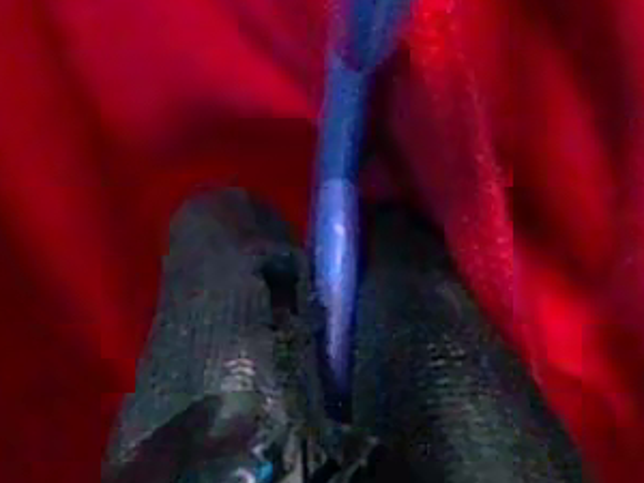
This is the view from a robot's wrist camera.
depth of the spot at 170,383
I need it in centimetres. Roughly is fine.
It's roughly 6 cm from the lens.
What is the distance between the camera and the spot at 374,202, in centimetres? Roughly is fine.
Depth: 8 cm.
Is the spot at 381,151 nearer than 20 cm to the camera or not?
yes
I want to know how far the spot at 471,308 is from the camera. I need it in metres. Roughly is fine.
About 0.07 m from the camera.
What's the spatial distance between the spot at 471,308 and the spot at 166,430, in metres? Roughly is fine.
It comes to 0.03 m.
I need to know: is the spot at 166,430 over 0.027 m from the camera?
yes
